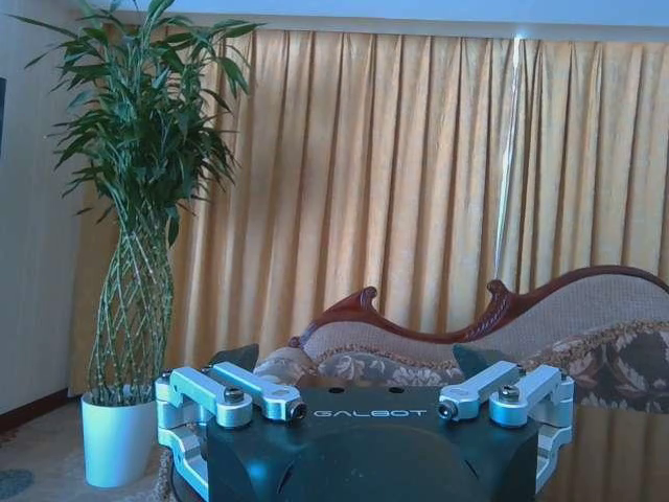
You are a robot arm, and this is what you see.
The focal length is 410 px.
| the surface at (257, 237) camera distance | 2.46 metres |
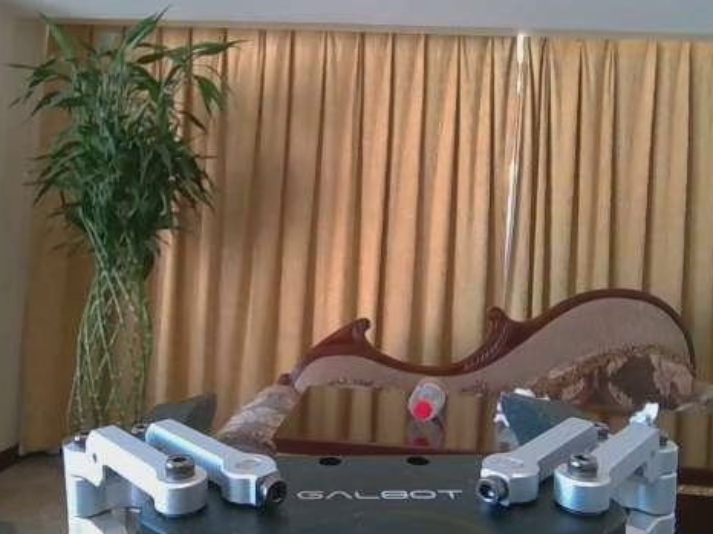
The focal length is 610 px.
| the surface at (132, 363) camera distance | 2.48 metres |
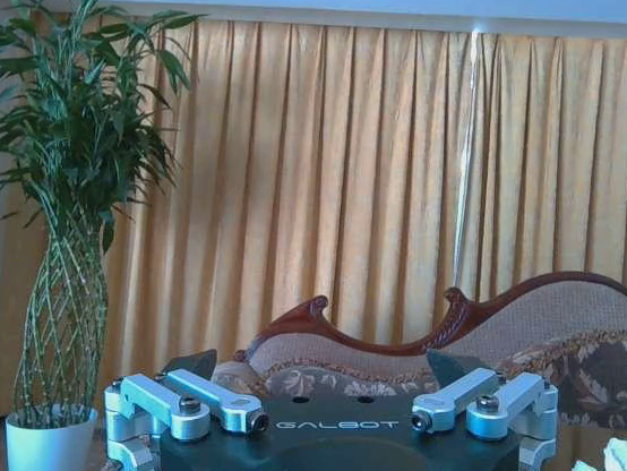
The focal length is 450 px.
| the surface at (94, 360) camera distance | 1.78 metres |
